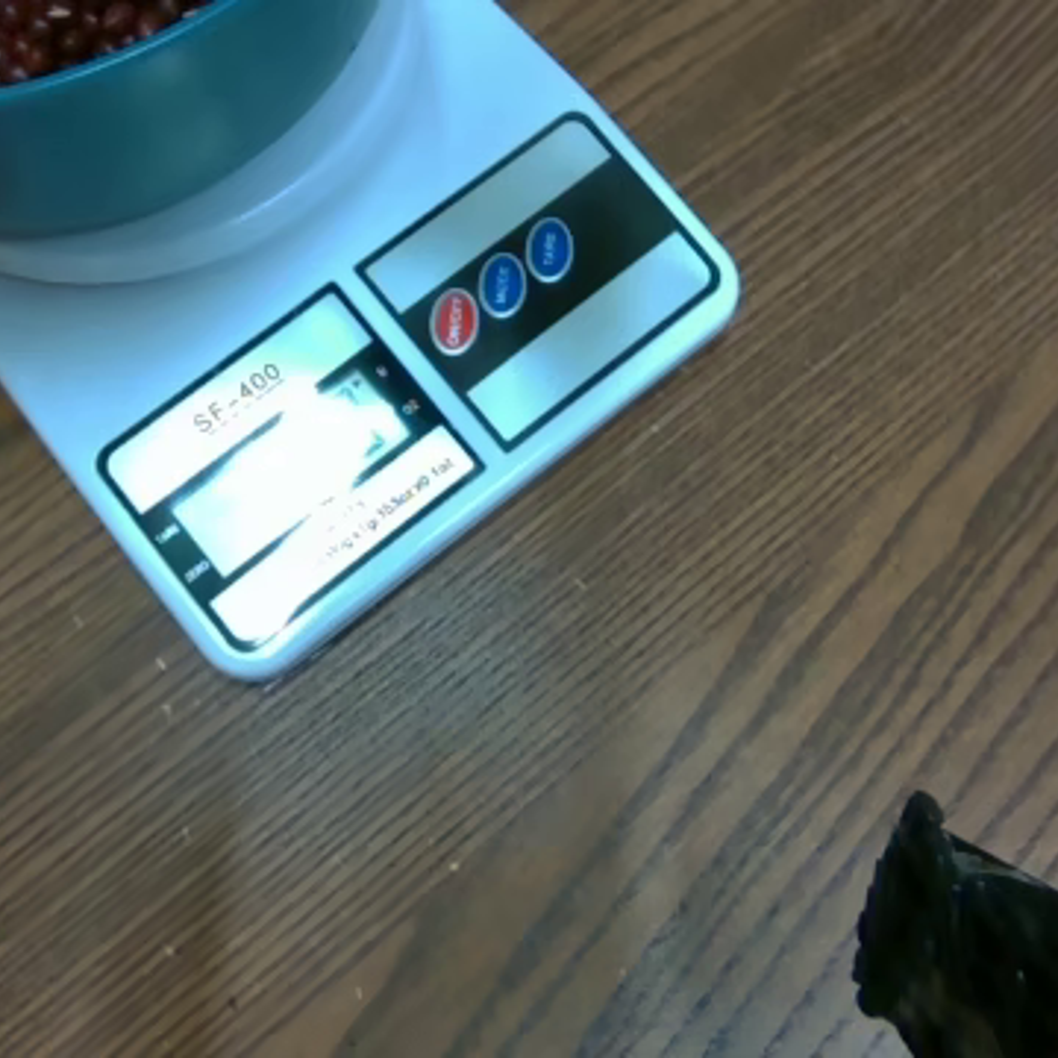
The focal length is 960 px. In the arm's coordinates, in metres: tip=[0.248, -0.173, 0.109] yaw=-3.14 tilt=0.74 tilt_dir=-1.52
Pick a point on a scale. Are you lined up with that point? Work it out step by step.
Scale: at (374, 442)
Going straight down, the gripper lands at: (447, 836)
Error right in the picture ≈ -0.016 m
Error up in the picture ≈ 0.084 m
Picture right, in the arm's axes = (cos(yaw), sin(yaw)) = (cos(-3.14), sin(-3.14)) = (-1.000, -0.002)
Picture up, in the arm's axes = (-sin(yaw), cos(yaw)) = (0.002, -1.000)
Move = error right × picture right + error up × picture up = -0.016 × (-1.000, -0.002) + 0.084 × (0.002, -1.000) = (0.016, -0.084) m
Target = tip + move = (0.248, -0.173) + (0.016, -0.084) = (0.264, -0.257) m
Distance to move = √(0.016² + (-0.084)²) = 0.086 m
Lined up (within 0.02 m)? 0.086 ≥ 0.02, so no
